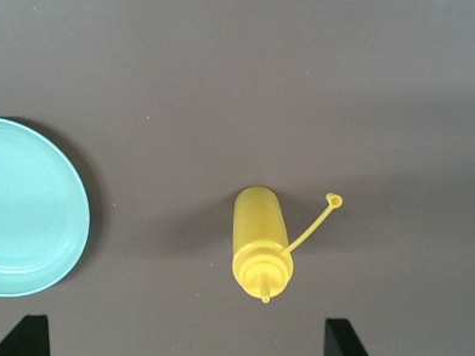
| jaw tips to the yellow squeeze bottle forward along the approach axis (millimeters) | 188 |
| L/R of the yellow squeeze bottle w.r.t. gripper | right |
